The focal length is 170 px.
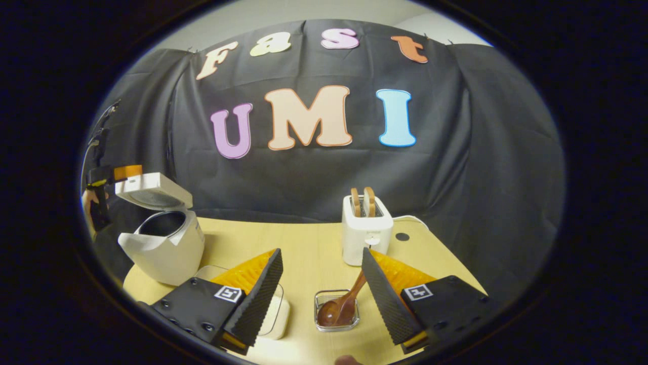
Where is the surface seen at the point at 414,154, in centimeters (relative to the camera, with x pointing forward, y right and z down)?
(64.5, 41.2, -16.4)

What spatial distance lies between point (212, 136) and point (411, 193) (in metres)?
1.02

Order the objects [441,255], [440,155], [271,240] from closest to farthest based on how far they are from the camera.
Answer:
[441,255], [271,240], [440,155]

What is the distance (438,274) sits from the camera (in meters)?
0.33

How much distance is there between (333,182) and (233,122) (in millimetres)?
572

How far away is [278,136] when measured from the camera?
2.188 ft

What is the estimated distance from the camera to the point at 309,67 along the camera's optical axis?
0.56m

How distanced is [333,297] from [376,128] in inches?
28.58

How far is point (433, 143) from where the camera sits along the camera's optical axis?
620 millimetres

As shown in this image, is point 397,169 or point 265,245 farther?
point 397,169

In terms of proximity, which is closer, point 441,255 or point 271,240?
point 441,255

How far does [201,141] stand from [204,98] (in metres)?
0.27

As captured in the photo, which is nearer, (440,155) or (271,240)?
(271,240)

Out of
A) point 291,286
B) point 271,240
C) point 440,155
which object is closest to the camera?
point 291,286

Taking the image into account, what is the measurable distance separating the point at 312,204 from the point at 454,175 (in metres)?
0.76

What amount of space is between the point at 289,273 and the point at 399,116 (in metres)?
0.81

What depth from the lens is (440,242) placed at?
0.47 metres

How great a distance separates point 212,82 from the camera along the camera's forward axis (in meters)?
0.53

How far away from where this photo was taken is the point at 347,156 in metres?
0.70

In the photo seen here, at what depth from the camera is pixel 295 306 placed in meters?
0.28

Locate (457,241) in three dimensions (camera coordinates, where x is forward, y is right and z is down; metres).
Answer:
(0.659, 0.781, 0.363)

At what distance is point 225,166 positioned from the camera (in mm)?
690

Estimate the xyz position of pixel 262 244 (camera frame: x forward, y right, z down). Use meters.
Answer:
(0.529, -0.224, 0.236)
